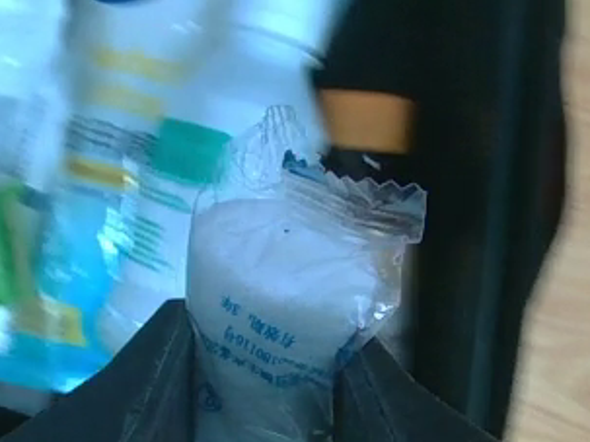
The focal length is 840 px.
1. How far does the point at [577, 345] sit from the point at [374, 69] in centimetres?
13
2. How far are the point at [61, 287] and the point at [458, 429] from each other in centimetres?
19
3. Depth of the point at [106, 265] from the viewer in centimetres?
25
